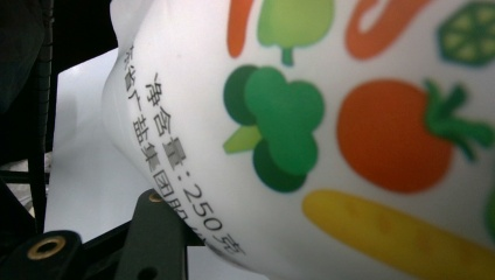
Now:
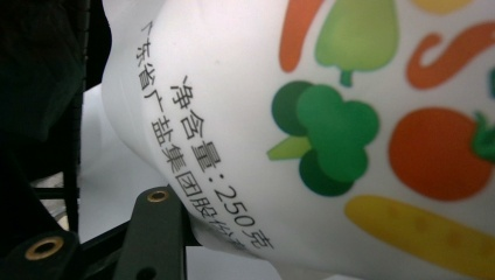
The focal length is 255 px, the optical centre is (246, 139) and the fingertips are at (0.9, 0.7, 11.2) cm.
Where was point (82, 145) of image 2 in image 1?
[54, 124]
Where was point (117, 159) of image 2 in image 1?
[89, 142]
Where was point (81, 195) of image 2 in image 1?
[50, 180]
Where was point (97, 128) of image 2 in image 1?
[73, 108]
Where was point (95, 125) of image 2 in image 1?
[71, 104]
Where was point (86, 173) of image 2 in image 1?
[57, 155]
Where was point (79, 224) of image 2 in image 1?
[46, 211]
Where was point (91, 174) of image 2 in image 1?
[61, 156]
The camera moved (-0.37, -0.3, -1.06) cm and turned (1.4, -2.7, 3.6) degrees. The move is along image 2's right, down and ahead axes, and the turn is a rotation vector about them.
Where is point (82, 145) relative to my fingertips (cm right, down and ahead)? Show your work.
In image 1: (54, 124)
Lens distortion: small
Corrected for the turn = (54, 124) rotated by (-1.4, 2.7, -3.6) degrees = (72, 142)
Disparity in x = 72 - 82 = -10 px
Pixels from centre = 72 - 246 = -174 px
Depth = (focal length * move right - pixels from centre * move ahead) / disparity = (255 * (-0.37) - (-174) * (-1.06)) / (-10) = (-94.35 - 184.44) / (-10) = -278.79 / (-10) = 27.9 cm
Right of the camera: about -18.3 cm
Down from the camera: about 0.6 cm
From the fingertips = (right, down, depth) - fingertips = (-18.3, 0.6, 27.9) - (0.9, 0.7, 11.2) = (-19.2, -0.1, 16.7) cm
Between the fingers? no
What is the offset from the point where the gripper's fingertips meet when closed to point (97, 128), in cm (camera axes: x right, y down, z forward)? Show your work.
In image 1: (73, 108)
Lens distortion: small
Corrected for the turn = (73, 108) rotated by (-1.4, 2.7, -3.6) degrees = (89, 125)
Disparity in x = 89 - 97 = -8 px, too small to triangulate
Depth by eye: about 28.1 cm
Right of the camera: about -16.6 cm
Down from the camera: about -1.2 cm
From the fingertips = (right, down, depth) - fingertips = (-16.6, -1.2, 28.1) - (0.9, 0.7, 11.2) = (-17.5, -1.9, 16.9) cm
Between the fingers? no
